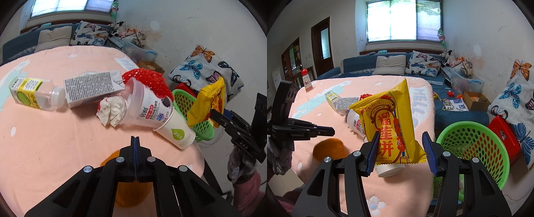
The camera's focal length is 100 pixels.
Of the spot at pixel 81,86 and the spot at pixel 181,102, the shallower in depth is the spot at pixel 81,86.
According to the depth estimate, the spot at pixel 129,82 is 195 mm from the camera.
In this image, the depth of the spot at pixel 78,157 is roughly 136 mm.
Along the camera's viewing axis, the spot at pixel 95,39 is 1236 mm out.
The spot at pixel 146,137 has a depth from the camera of 209 mm.
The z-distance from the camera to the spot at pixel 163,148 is 206 mm.
